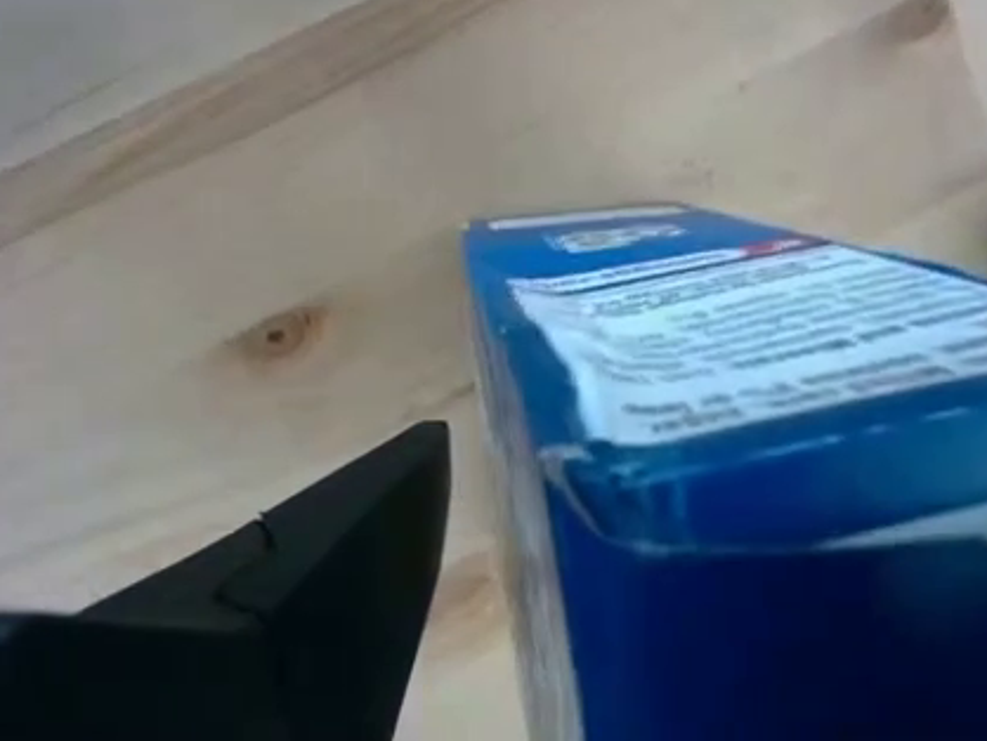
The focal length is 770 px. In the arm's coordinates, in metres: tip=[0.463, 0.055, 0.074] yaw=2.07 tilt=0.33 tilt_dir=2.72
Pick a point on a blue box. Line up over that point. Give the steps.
Blue box: pixel (874, 470)
Spot straight below the gripper: (564, 380)
Gap right in the image ≈ -0.010 m (measured in the arm's xy plane; from this camera angle, the point appears right of the landing spot)
Gap up in the image ≈ 0.020 m (measured in the arm's xy plane; from this camera angle, the point appears below the landing spot)
Image right, in the arm's axes = (cos(yaw), sin(yaw)) = (cos(2.07), sin(2.07)) = (-0.479, 0.878)
Image up, in the arm's axes = (-sin(yaw), cos(yaw)) = (-0.878, -0.479)
Move = gap right * image right + gap up * image up = -0.010 * (-0.479, 0.878) + 0.020 * (-0.878, -0.479) = (-0.013, -0.018) m
Target = tip + move = (0.463, 0.055) + (-0.013, -0.018) = (0.450, 0.037) m
Length of the move = sqrt((-0.013)^2 + (-0.018)^2) = 0.022 m
Lined up before moving (within 0.02 m)? 0.022 >= 0.02, so no
